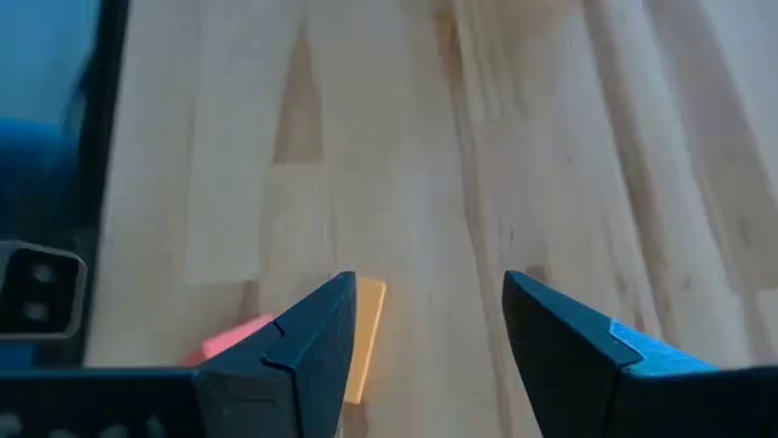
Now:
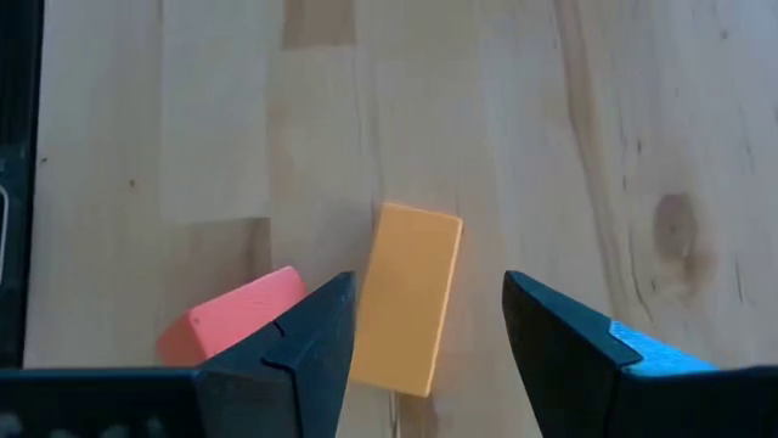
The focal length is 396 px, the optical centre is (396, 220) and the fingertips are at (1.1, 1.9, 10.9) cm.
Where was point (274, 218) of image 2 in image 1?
[261, 281]
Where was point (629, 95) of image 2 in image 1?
[505, 199]
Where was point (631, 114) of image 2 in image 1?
[507, 212]
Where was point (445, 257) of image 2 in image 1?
[373, 310]
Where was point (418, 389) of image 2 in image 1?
[353, 398]
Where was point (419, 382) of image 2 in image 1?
[354, 393]
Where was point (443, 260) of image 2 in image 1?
[371, 313]
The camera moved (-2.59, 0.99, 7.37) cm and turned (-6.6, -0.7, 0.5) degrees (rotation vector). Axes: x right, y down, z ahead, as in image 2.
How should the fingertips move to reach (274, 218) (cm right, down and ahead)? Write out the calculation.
Match in image 1: (261, 281)
Lens distortion: small
Corrected for the turn = (261, 281) rotated by (6.6, 0.7, -0.5) degrees = (268, 236)
Disparity in y = 236 − 218 = 18 px
Pixels from centre = 236 − 220 = 16 px
Depth = (focal length × move down − pixels from centre × move ahead) / disparity = (396 × 0.99 − 16 × 7.37) / 18 = (392.04 − 117.92) / 18 = 274.12 / 18 = 15.2 cm
Right of the camera = (x − centre x) × depth / focal length = (274 − 396) × 15.2 / 396 = -4.7 cm
Down from the camera = (y − centre y) × depth / focal length = (218 − 220) × 15.2 / 396 = -0.1 cm
Offset = (right, down, depth) − fingertips = (-4.7, -0.1, 15.2) − (1.1, 1.9, 10.9) = (-5.8, -2.0, 4.3) cm
Would the fingertips close on that exact spot? no
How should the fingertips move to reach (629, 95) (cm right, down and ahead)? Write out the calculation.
Match in image 1: (505, 199)
Lens distortion: small
Corrected for the turn = (505, 199) rotated by (6.6, 0.7, -0.5) degrees = (511, 152)
Disparity in x = 511 − 629 = -118 px
Pixels from centre = 511 − 396 = 115 px
Depth = (focal length × move right − pixels from centre × move ahead) / disparity = (396 × (-2.59) − 115 × 7.37) / (-118) = (-1025.64 − 847.55) / (-118) = -1873.19 / (-118) = 15.9 cm
Right of the camera = (x − centre x) × depth / focal length = (629 − 396) × 15.9 / 396 = 9.4 cm
Down from the camera = (y − centre y) × depth / focal length = (95 − 220) × 15.9 / 396 = -5.0 cm
Offset = (right, down, depth) − fingertips = (9.4, -5.0, 15.9) − (1.1, 1.9, 10.9) = (8.3, -6.9, 5.0) cm
Would the fingertips close on that exact spot? no
